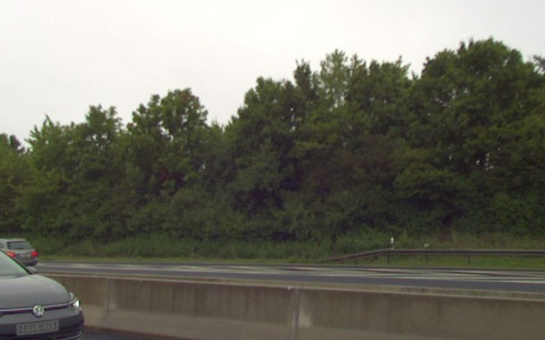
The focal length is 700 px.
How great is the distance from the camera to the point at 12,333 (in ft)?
26.9

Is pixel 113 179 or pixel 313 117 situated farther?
pixel 113 179

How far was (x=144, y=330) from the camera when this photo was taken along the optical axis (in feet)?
31.7

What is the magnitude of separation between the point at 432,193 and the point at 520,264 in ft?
25.6

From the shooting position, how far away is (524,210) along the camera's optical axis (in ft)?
122

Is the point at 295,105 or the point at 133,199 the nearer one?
the point at 295,105

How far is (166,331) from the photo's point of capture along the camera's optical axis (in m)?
9.47

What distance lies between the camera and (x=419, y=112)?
42.7 m

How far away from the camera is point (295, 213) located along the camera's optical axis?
4363cm

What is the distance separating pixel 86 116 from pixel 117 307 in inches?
1908

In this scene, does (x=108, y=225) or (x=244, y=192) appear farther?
(x=108, y=225)

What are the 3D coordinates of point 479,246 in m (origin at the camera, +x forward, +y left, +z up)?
(37.22, -10.70, -3.89)

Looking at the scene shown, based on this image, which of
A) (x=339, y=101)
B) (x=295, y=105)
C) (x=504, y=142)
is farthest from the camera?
(x=295, y=105)

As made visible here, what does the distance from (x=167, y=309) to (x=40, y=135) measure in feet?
177

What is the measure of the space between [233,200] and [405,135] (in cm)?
1183

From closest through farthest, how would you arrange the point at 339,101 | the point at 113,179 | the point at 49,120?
the point at 339,101, the point at 113,179, the point at 49,120

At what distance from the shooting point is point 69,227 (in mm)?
53674

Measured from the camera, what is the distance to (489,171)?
38828 millimetres

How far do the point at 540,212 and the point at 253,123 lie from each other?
19.2 meters

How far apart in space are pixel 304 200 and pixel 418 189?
306 inches

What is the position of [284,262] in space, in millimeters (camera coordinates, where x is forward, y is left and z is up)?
(38549, -648, -4989)

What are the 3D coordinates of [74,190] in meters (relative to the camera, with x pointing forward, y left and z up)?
(55.04, 15.97, -1.60)

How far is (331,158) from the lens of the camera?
152ft
